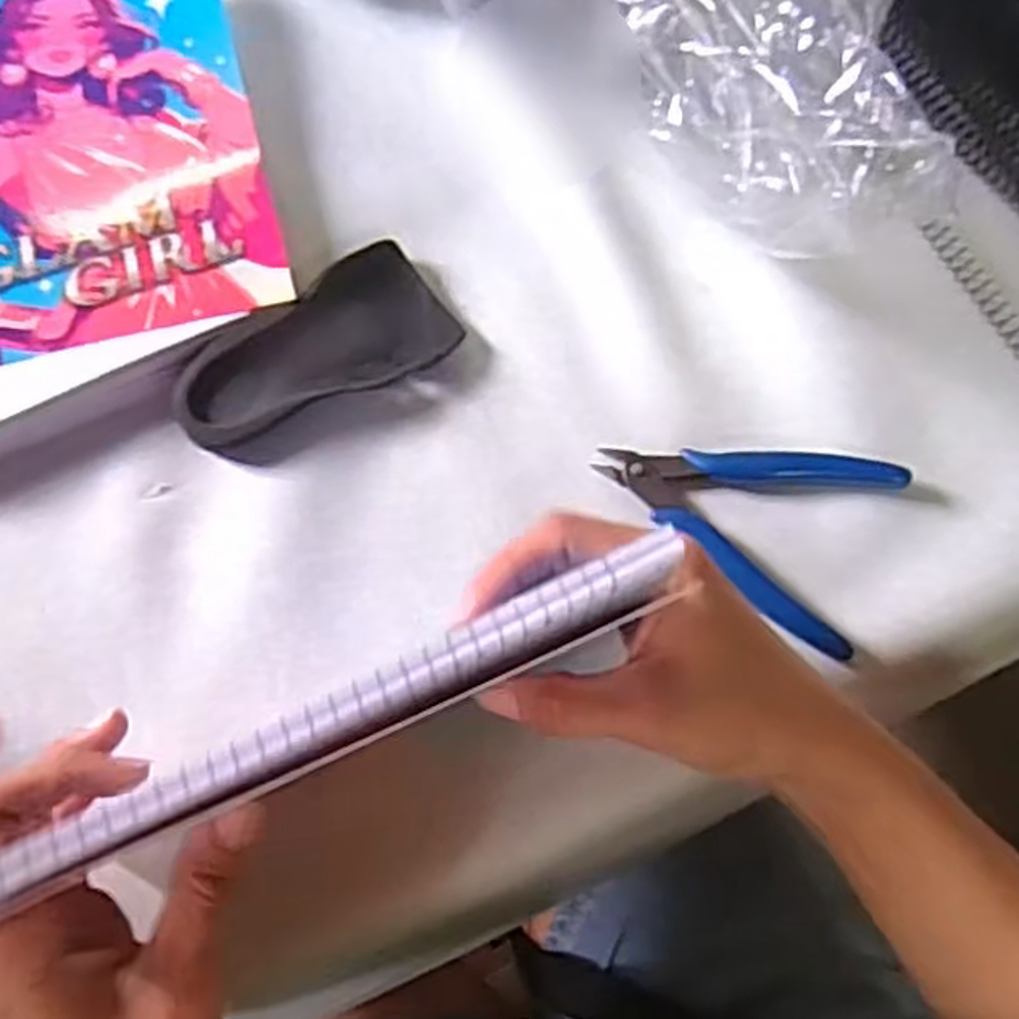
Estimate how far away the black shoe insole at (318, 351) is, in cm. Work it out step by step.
Endpoints: (191, 440), (430, 286)
Real size ≈ 12.1 cm
Size in pixels = √((430 − 191)² + (440 − 286)²) = 284 px
Focal length ≈ 1000 px
Distance = focal length × real size ÷ size in pixels = 1000 × 12.1 ÷ 284 = 42.6 cm
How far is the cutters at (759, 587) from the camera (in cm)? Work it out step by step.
Endpoints: (595, 470), (910, 470)
Real size ≈ 13.0 cm
Size in pixels = 910 − 595 = 315 px
Distance = focal length × real size ÷ size in pixels = 1000 × 13.0 ÷ 315 = 41.3 cm
